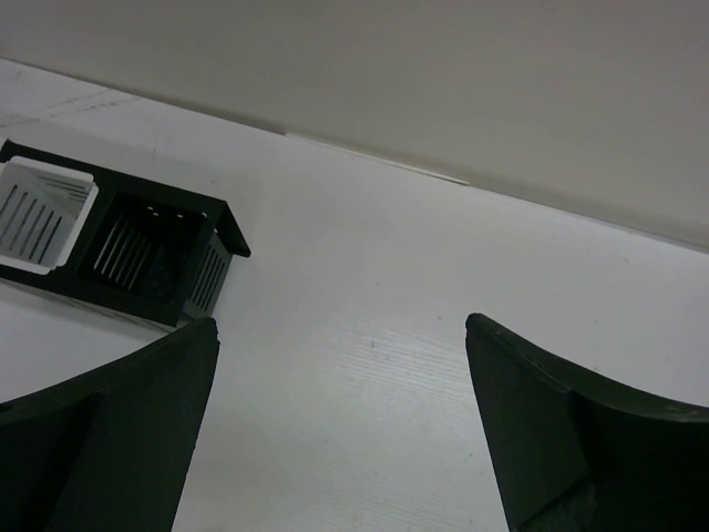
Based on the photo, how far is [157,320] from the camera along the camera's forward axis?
31.9 cm

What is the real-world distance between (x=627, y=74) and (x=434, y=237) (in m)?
0.231

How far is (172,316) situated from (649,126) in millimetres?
425

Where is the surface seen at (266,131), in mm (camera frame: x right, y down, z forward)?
(-107, -164, 519)

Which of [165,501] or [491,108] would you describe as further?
[491,108]

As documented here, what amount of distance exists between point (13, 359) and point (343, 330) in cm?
32.5

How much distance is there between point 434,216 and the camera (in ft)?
1.644

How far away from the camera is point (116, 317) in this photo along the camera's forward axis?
1.450 feet

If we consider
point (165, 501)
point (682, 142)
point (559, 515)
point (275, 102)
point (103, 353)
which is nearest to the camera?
point (559, 515)

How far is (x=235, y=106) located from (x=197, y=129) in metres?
0.054

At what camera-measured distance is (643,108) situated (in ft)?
1.178

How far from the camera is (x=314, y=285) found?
46.7 cm

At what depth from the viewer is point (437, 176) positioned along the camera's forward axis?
519mm

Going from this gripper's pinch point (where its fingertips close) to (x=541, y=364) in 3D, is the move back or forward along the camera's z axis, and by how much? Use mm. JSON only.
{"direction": "back", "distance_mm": 53}

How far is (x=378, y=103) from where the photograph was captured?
0.438 meters

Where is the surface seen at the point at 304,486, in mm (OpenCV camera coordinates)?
(-49, 204, 409)

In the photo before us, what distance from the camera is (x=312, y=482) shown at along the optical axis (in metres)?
0.411

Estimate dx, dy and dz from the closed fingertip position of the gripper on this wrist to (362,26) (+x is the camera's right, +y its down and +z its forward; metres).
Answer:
(0.010, -0.215, 0.201)

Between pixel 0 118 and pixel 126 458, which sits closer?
pixel 126 458

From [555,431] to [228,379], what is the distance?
0.396 m

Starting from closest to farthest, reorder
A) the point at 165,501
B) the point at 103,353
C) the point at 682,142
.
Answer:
the point at 165,501, the point at 682,142, the point at 103,353

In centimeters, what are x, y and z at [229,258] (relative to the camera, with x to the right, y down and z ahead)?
(-13.1, -1.1, 45.4)

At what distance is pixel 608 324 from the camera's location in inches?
18.81

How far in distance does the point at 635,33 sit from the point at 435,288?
0.276m

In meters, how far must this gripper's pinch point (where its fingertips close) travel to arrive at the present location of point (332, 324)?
0.310

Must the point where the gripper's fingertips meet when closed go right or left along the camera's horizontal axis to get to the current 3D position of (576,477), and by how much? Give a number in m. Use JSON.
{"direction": "right", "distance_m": 0.043}

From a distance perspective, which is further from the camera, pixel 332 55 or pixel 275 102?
pixel 275 102
